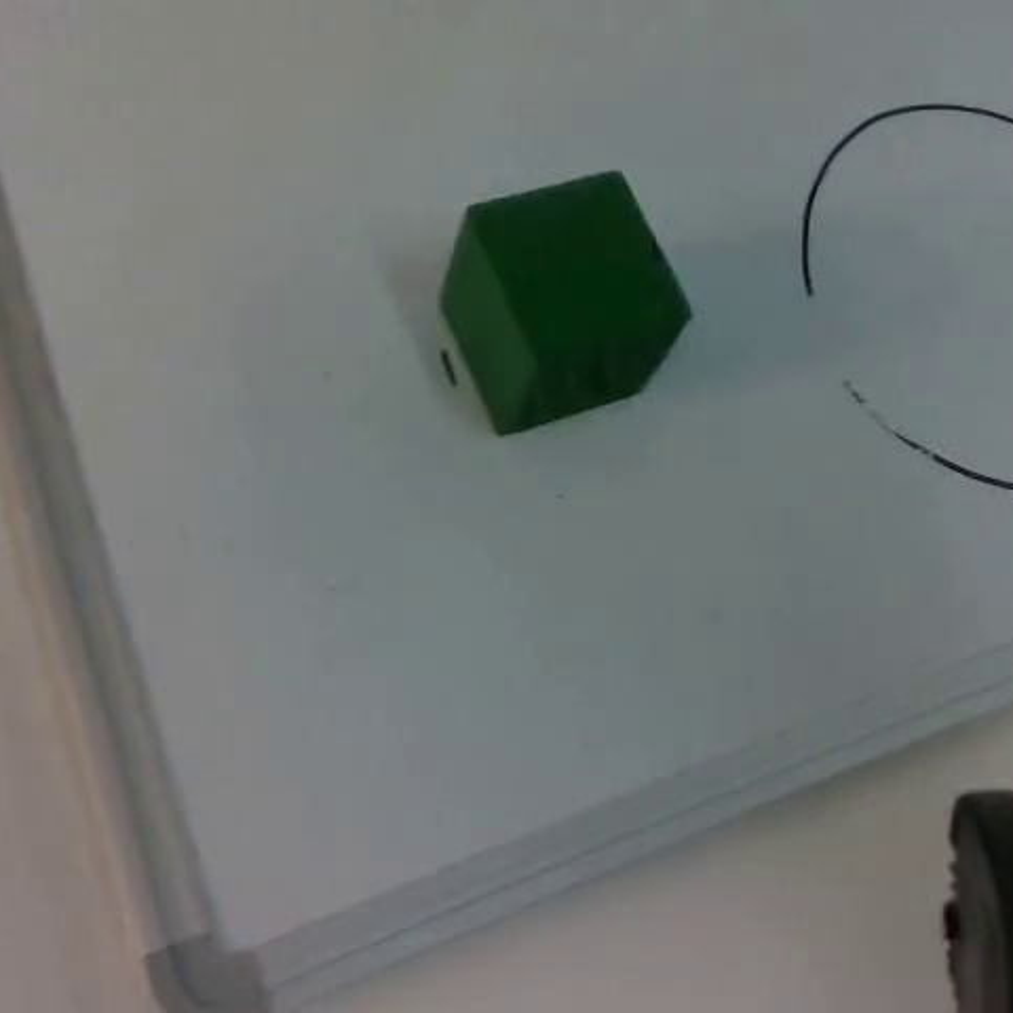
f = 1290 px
Which is farther away in this picture, the circle at pixel 999,296 or the green cube at pixel 566,302?
a. the green cube
b. the circle

b

Does the green cube at pixel 566,302 fit in 9cm of space side to side?
a. No
b. Yes

b

